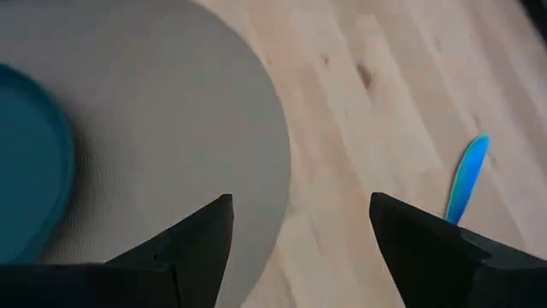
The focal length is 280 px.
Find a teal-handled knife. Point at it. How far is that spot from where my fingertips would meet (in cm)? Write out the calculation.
Where the fingertips would meet: pixel (302, 203), depth ≈ 10.9 cm
Teal-handled knife: pixel (470, 167), depth ≈ 27.4 cm
Forward = object depth - fingertip depth = 27.4 - 10.9 = 16.5 cm
Right of the fingertips ≈ 18.4 cm
Down from the fingertips ≈ -0.7 cm
Straight-line distance = sqrt(forward^2 + right^2 + down^2) = sqrt(16.5^2 + 18.4^2 + (-0.7)^2) = 24.7 cm
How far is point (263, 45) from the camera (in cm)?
28.6
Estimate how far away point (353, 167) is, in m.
0.26
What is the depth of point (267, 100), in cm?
27.1
